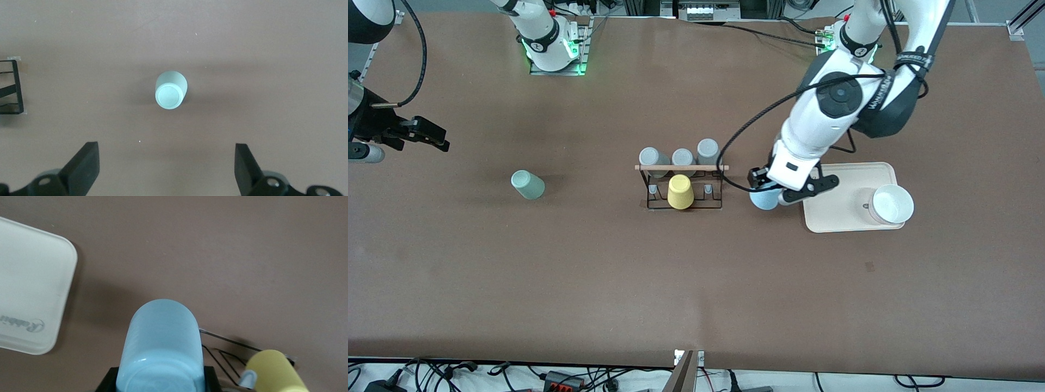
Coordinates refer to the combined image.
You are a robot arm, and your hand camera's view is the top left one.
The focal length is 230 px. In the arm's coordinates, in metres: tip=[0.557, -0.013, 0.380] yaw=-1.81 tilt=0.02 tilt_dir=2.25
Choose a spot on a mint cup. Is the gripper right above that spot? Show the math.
Mint cup: at (171, 90)
Where the gripper would land: (180, 68)
Offset right in the image ~ -0.018 m
Offset up in the image ~ -0.031 m
Image right, in the arm's axes = (cos(yaw), sin(yaw)) = (cos(-1.81), sin(-1.81)) = (-0.237, -0.972)
Image up, in the arm's axes = (-sin(yaw), cos(yaw)) = (0.972, -0.237)
Move = offset right * image right + offset up * image up = -0.018 * (-0.237, -0.972) + (-0.031) * (0.972, -0.237) = (-0.026, 0.025) m
Goal = tip + move = (0.557, -0.013) + (-0.026, 0.025) = (0.531, 0.012) m
Distance to move = sqrt((-0.026)**2 + 0.025**2) = 0.036 m
Lined up (within 0.02 m)? 0.036 >= 0.02, so no
